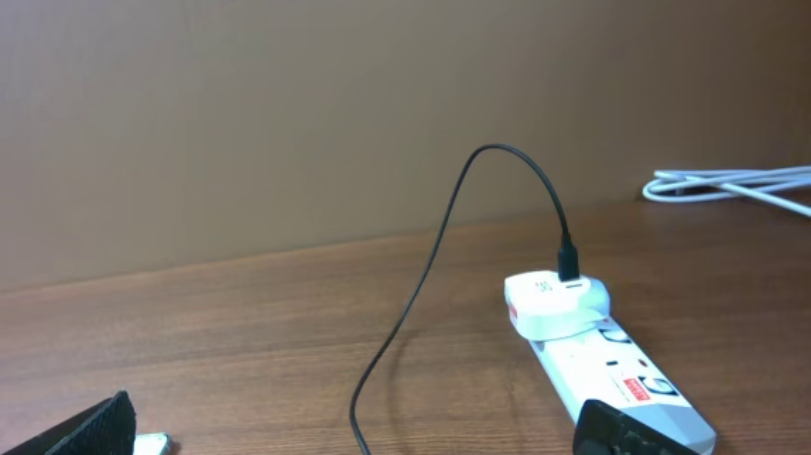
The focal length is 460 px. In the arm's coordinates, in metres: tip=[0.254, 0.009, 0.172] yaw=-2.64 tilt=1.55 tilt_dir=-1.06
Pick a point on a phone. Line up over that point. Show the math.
Phone: at (153, 444)
Where the gripper would land: below the picture
Error right in the picture ≈ -0.189 m
Error up in the picture ≈ 0.177 m
Picture right, in the arm's axes = (cos(yaw), sin(yaw)) = (cos(-2.64), sin(-2.64)) = (-0.877, -0.481)
Picture up, in the arm's axes = (-sin(yaw), cos(yaw)) = (0.481, -0.877)
Move = error right · picture right + error up · picture up = -0.189 · (-0.877, -0.481) + 0.177 · (0.481, -0.877) = (0.251, -0.064) m
Goal = tip + move = (0.254, 0.009) + (0.251, -0.064) = (0.505, -0.055) m
Length of the move = √(0.251² + (-0.064)²) = 0.259 m
Lined up before moving (within 0.02 m)? 0.259 ≥ 0.02, so no
